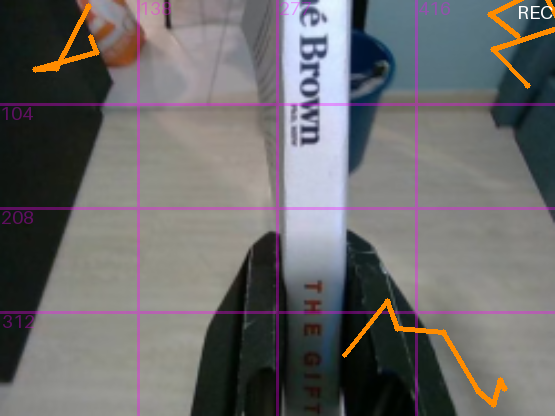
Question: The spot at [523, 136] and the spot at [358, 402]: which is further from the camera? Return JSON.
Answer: {"value": "spot at [523, 136]"}

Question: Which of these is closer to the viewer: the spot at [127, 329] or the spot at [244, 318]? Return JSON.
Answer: {"value": "spot at [244, 318]"}

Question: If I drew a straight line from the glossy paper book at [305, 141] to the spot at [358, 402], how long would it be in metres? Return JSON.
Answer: {"value_m": 0.044}

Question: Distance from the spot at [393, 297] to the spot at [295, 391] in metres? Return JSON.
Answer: {"value_m": 0.028}

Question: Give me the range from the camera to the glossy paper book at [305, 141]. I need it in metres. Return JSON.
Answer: {"value_m": 0.070}

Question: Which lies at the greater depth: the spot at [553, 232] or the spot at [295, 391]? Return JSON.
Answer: {"value": "spot at [553, 232]"}

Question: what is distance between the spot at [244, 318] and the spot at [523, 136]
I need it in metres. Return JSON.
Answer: {"value_m": 1.152}

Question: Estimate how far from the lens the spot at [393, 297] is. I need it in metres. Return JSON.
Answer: {"value_m": 0.074}

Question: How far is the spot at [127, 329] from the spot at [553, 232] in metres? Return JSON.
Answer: {"value_m": 0.919}

